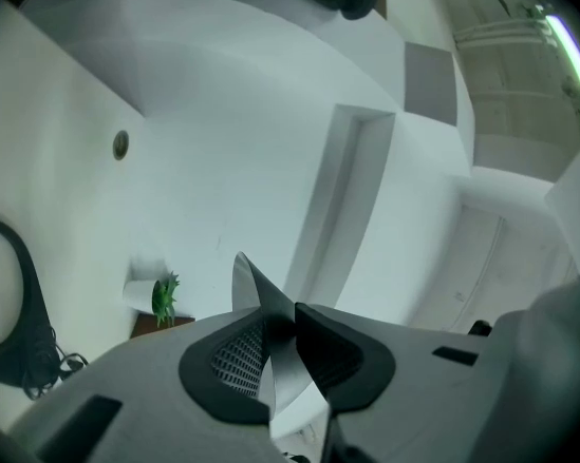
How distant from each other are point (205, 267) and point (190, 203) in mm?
212

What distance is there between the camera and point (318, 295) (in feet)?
2.20

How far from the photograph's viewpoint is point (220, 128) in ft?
1.20

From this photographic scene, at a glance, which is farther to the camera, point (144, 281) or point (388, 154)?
point (388, 154)

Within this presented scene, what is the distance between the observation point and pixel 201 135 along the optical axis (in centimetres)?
35.1

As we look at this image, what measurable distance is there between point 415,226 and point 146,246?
107.9cm

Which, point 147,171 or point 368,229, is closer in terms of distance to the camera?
point 147,171

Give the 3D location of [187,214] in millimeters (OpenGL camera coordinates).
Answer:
(-291, 47, -399)

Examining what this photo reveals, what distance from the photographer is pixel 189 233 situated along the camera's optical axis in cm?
41.7

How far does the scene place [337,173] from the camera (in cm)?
58.5

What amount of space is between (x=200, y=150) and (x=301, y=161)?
1.037 feet

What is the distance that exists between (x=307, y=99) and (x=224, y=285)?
70.4 cm

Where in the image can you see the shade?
(270,363)

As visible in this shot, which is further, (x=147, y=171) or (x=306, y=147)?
(x=306, y=147)

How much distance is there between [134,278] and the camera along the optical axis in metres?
0.37

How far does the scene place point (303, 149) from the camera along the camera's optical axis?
49.5cm

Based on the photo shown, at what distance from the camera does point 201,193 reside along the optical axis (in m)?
0.40

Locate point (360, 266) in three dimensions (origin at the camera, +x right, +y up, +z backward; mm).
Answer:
(257, -127, -555)
